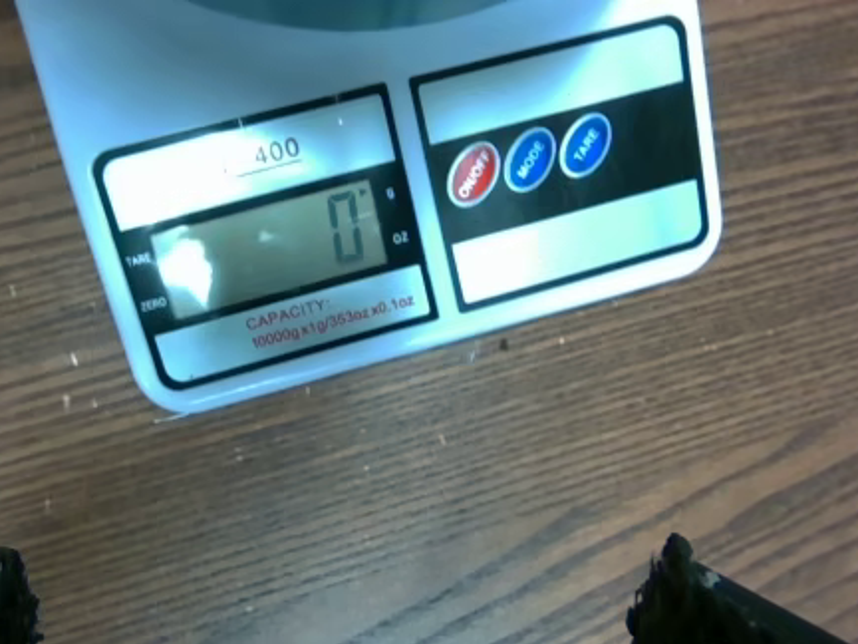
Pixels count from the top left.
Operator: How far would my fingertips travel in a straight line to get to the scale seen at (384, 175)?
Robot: 4 inches
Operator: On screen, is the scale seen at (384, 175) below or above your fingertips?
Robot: above
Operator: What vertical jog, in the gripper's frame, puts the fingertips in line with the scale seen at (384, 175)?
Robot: up: 2 inches
